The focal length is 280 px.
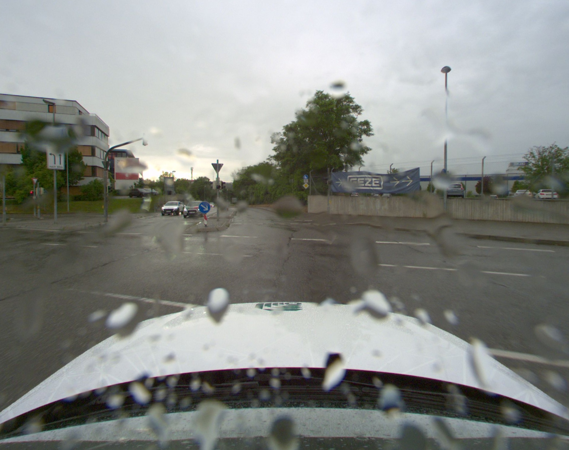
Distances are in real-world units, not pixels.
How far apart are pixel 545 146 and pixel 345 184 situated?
61256mm

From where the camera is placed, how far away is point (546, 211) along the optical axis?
1264 centimetres

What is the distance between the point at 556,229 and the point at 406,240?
238 inches

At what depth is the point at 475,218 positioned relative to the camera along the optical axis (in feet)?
48.4

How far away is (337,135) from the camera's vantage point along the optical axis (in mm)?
24172

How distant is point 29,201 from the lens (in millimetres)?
32739

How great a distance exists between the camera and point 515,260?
6709 millimetres

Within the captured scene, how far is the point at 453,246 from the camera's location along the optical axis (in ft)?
28.1

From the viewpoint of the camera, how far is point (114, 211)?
37326 mm

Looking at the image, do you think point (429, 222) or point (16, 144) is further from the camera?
point (16, 144)

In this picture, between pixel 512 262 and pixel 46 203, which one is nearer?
pixel 512 262

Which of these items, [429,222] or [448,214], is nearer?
[429,222]

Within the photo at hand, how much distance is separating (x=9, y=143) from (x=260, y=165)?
51616mm

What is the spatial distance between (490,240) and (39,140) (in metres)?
49.1

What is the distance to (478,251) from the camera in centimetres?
775

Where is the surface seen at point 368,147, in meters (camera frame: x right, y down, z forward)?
(7.40, -6.77, 24.65)

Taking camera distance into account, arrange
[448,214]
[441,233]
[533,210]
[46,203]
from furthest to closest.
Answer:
[46,203] → [448,214] → [533,210] → [441,233]

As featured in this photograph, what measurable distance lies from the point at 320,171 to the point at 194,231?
61.5 ft

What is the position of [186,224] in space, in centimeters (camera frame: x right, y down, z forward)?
(-599, -3, 1728)

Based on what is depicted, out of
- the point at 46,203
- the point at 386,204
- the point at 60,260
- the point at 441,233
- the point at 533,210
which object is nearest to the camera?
the point at 60,260

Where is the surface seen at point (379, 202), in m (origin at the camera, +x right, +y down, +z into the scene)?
(6.29, -1.50, 18.91)

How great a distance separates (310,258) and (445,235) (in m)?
6.60

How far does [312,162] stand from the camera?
82.5ft
